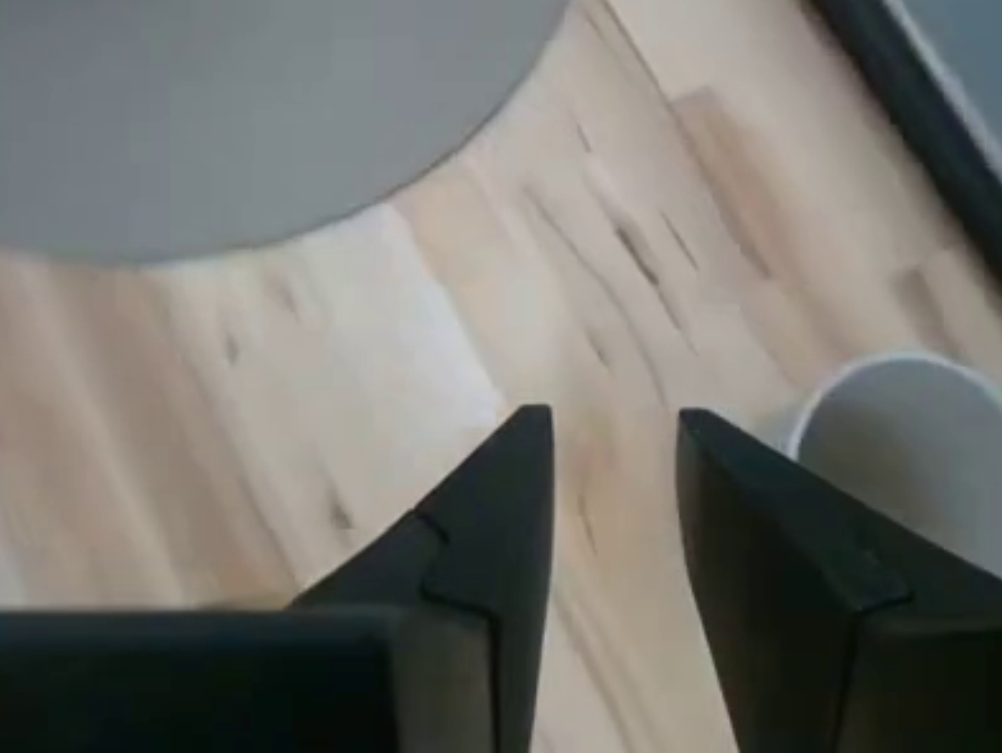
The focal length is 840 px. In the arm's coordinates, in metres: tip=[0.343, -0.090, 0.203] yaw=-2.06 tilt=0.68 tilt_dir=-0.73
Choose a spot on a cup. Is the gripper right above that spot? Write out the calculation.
Cup: pixel (919, 461)
Spot straight below the gripper: (459, 516)
Offset right in the image ≈ 0.140 m
Offset up in the image ≈ 0.014 m
Image right, in the arm's axes = (cos(yaw), sin(yaw)) = (cos(-2.06), sin(-2.06)) = (-0.470, -0.883)
Image up, in the arm's axes = (-sin(yaw), cos(yaw)) = (0.883, -0.470)
Move = offset right * image right + offset up * image up = 0.140 * (-0.470, -0.883) + 0.014 * (0.883, -0.470) = (-0.053, -0.130) m
New position = tip + move = (0.343, -0.090) + (-0.053, -0.130) = (0.290, -0.220) m
Length of the move = sqrt((-0.053)^2 + (-0.130)^2) = 0.140 m
Lined up (within 0.02 m)? 0.140 >= 0.02, so no
